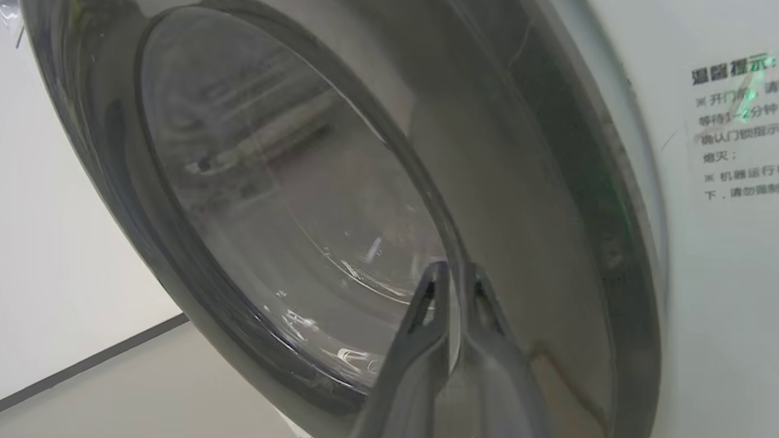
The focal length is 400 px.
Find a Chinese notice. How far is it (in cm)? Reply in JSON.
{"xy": [749, 121], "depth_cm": 10.1}
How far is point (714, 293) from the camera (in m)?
0.125
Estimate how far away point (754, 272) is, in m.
0.117
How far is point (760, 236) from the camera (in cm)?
11.2
